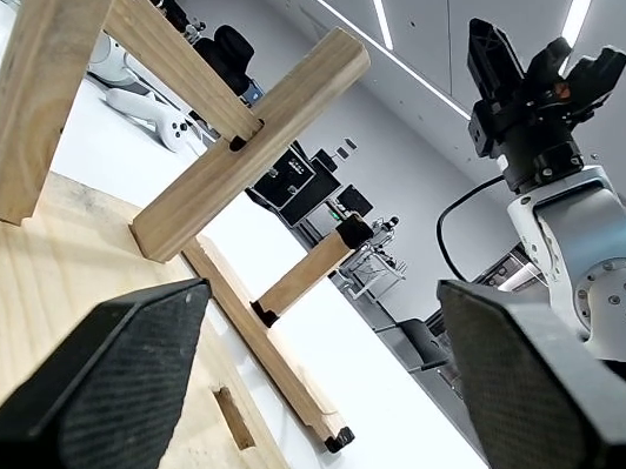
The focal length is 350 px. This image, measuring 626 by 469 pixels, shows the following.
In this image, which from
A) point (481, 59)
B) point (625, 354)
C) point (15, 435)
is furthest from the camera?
point (481, 59)

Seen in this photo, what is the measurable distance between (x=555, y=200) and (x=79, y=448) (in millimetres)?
276

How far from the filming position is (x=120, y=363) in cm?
5.8

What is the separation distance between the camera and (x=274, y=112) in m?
0.256

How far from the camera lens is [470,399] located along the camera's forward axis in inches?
3.06

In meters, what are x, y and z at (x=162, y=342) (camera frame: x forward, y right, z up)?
(0.072, -0.031, -0.022)

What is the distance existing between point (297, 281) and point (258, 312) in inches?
1.85

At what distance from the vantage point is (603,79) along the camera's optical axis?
0.245 metres

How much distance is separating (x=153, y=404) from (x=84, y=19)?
155mm

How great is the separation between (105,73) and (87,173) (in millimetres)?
316

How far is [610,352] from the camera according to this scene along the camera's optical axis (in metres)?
0.216

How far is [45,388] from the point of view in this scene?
0.160ft

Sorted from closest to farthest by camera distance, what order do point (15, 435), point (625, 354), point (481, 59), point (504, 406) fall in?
point (15, 435) → point (504, 406) → point (625, 354) → point (481, 59)

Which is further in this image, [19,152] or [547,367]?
[19,152]

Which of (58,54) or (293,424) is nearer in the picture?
(58,54)

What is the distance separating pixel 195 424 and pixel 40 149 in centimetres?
14.1

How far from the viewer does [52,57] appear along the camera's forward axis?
14.9 cm

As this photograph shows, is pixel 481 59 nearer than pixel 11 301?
No

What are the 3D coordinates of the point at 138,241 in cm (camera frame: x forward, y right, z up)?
(24.6, -11.9, -0.5)

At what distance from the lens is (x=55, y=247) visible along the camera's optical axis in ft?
0.595

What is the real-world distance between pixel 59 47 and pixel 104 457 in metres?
0.159

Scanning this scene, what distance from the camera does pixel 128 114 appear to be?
0.549 m

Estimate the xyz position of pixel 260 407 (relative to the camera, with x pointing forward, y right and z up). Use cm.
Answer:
(24.6, -3.7, -12.4)
